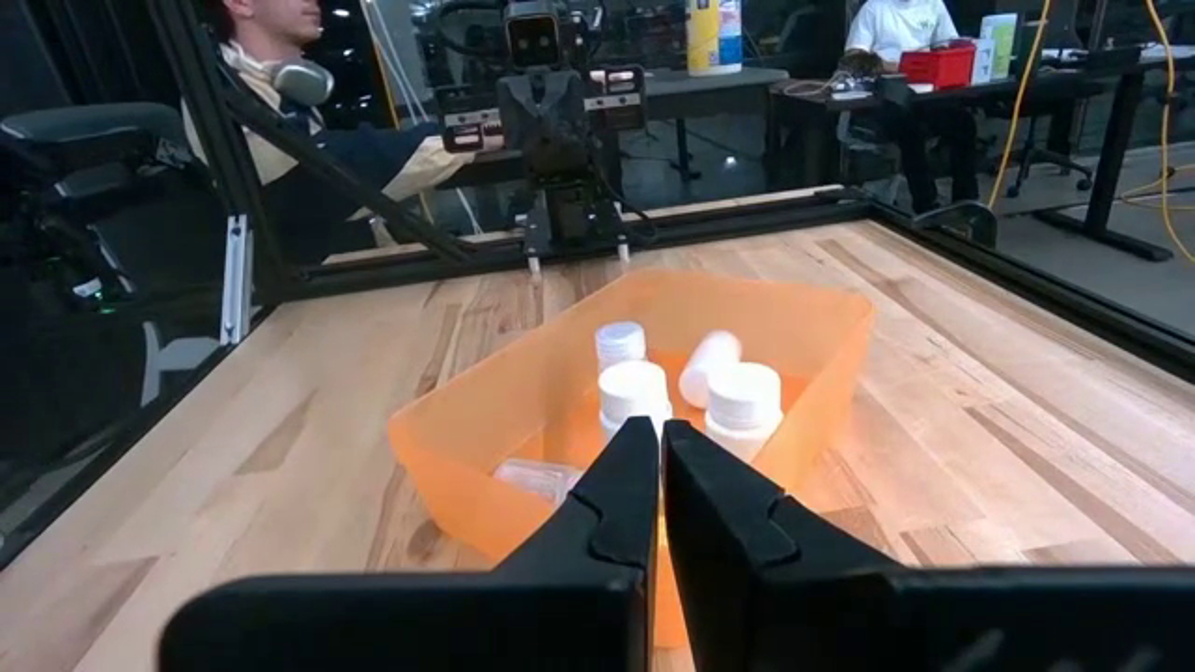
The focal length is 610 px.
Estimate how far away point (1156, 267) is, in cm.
244.1
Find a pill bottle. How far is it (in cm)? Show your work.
Position in the image: (620, 338)
Opposite edges: (596, 349), (645, 339)
Size in pixels = sqrt((645 - 596)^2 + (349 - 339)^2) = 50 px
Physical size: about 3.2 cm
Distance = focal length * physical size / size in pixels = 610 * 3.2 / 50 = 39.0 cm
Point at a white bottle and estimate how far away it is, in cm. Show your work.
Position in the image: (744, 413)
Opposite edges: (708, 412), (783, 412)
Size in pixels = 783 - 708 = 75 px
Physical size: about 3.6 cm
Distance = focal length * physical size / size in pixels = 610 * 3.6 / 75 = 29.3 cm
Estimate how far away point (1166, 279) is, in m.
2.350
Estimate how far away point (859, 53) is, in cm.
251.9
